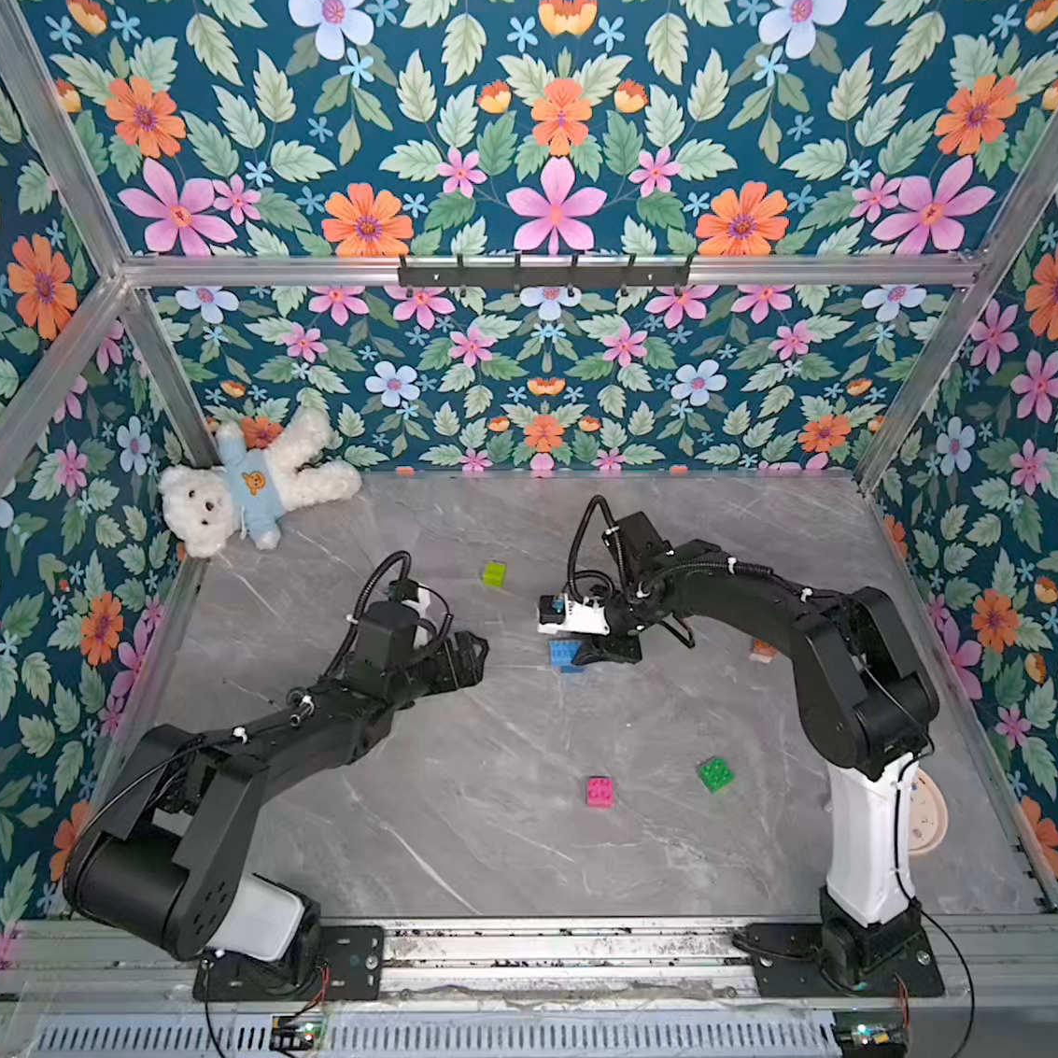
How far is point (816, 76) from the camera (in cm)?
77.9
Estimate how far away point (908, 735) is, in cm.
56.0
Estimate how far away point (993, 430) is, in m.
0.96
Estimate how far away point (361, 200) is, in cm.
88.7
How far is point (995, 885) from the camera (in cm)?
80.3
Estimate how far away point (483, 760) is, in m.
0.90
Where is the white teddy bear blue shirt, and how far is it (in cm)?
(250, 488), 109.7 cm
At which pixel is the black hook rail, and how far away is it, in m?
(416, 272), 0.930 m
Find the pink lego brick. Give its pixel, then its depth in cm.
(599, 788), 85.9 cm
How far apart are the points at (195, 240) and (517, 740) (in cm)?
80.5
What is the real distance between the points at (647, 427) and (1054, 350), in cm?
55.3
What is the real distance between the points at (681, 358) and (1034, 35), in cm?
52.7
